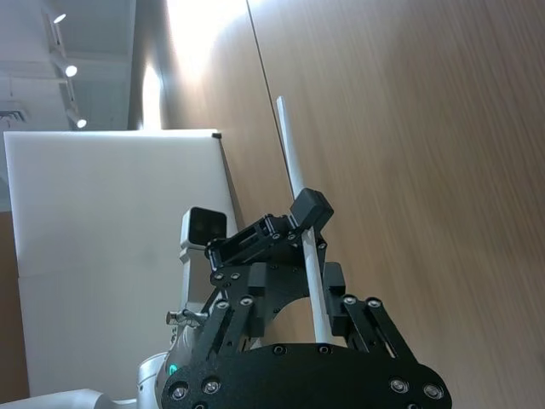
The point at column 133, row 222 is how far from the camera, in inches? 30.6 inches
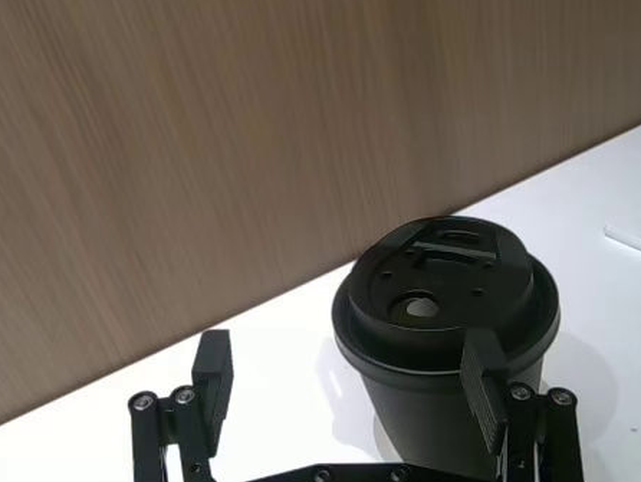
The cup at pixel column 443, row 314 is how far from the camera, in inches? 7.8 inches
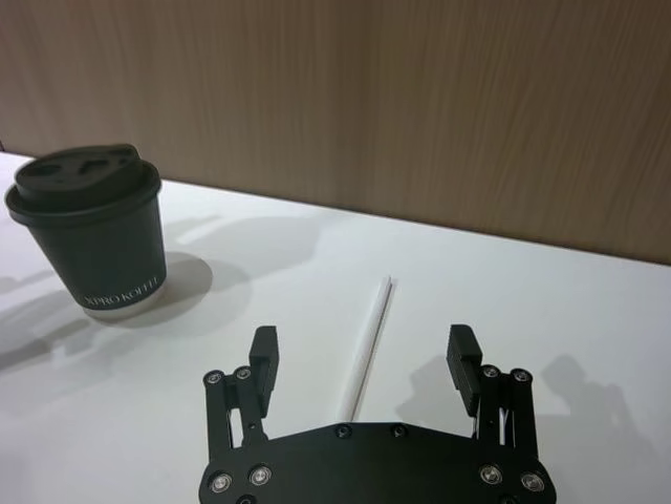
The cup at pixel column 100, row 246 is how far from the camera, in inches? 10.5 inches
